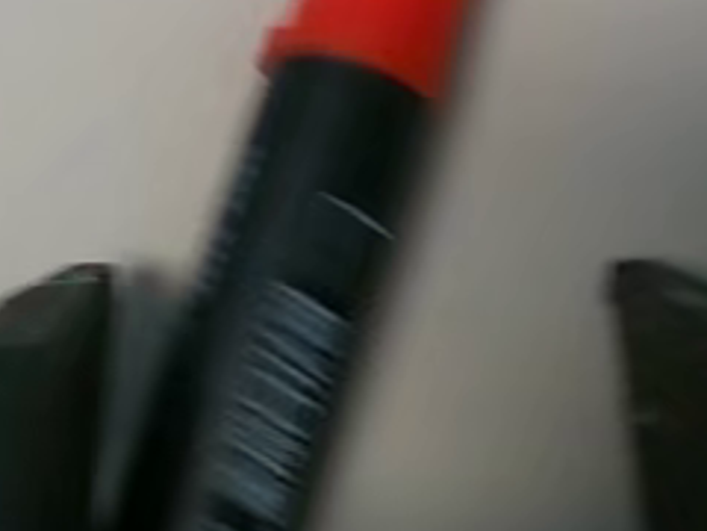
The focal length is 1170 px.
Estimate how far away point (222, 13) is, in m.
0.135
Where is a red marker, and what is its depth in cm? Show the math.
Position in the image: (296, 261)
Opposite edges: (215, 235), (377, 287)
Span in pixels = √((377 − 215)² + (287 − 235)²) = 170 px
True span ≈ 1.7 cm
Distance from the camera = focal length × true span ÷ span in pixels = 1170 × 1.7 ÷ 170 = 11.7 cm
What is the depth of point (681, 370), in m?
0.097
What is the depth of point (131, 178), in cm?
13.1
